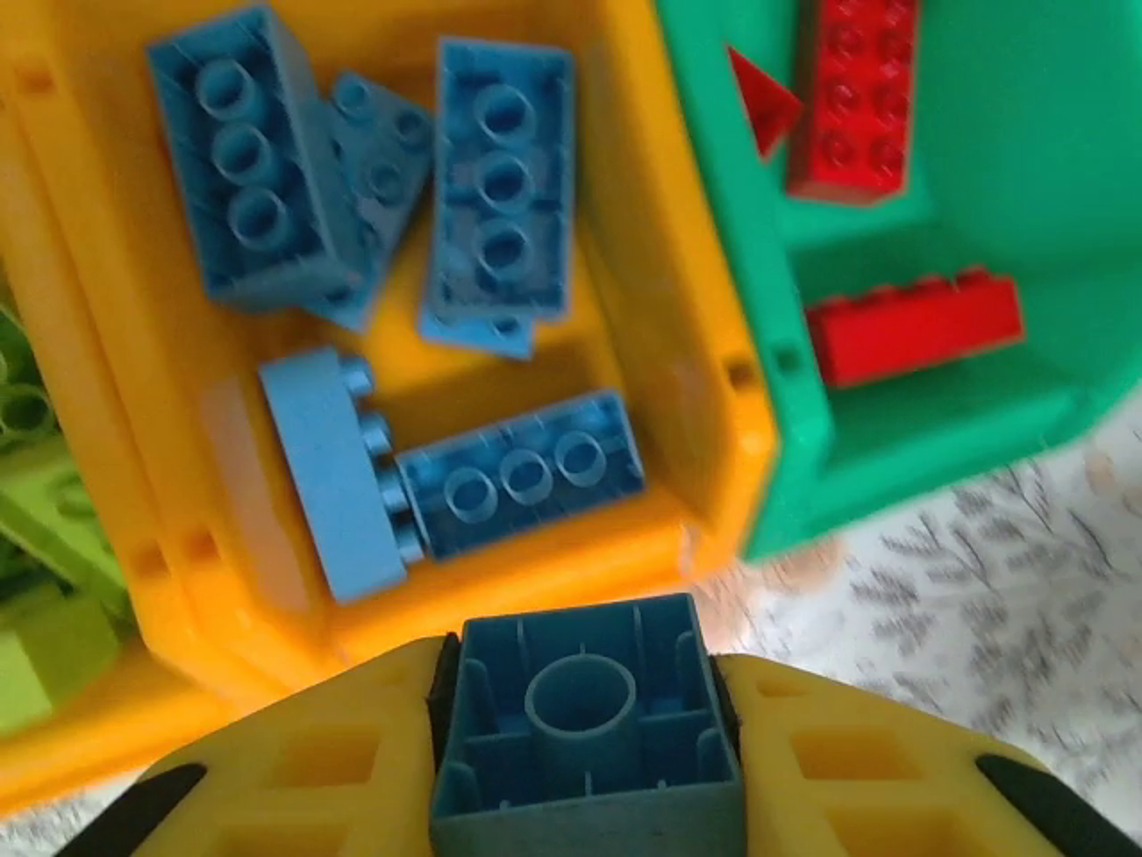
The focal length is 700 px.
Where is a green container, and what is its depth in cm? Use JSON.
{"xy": [1025, 179], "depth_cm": 20.0}
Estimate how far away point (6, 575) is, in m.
0.162
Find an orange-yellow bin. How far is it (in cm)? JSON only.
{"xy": [148, 365], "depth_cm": 12.7}
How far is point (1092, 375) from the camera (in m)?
0.196
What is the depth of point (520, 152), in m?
0.168
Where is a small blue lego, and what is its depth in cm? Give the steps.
Pixel: (489, 482)
Edge pixels: (413, 509), (631, 436)
Size in the image = √((631 - 413)² + (509 - 436)²) = 230 px
Physical size ≈ 6.4 cm
Depth = focal length × physical size / size in the image = 700 × 6.4 / 230 = 19.5 cm
